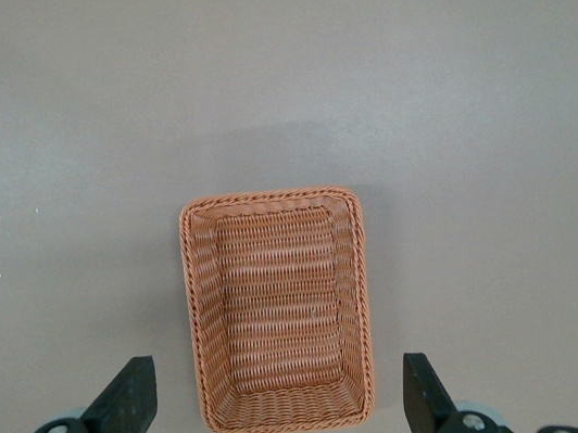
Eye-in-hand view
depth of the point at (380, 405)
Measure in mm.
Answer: 639 mm
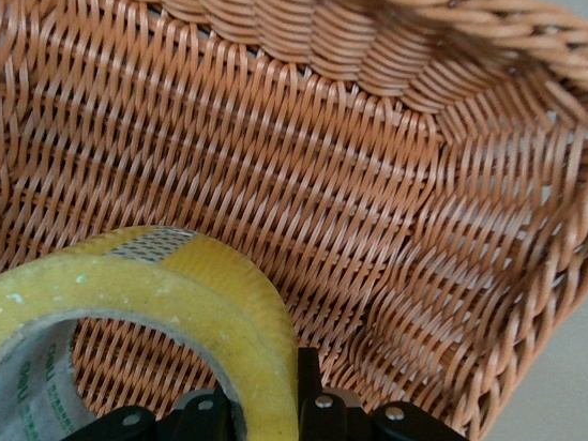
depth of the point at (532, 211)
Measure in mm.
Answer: 131 mm
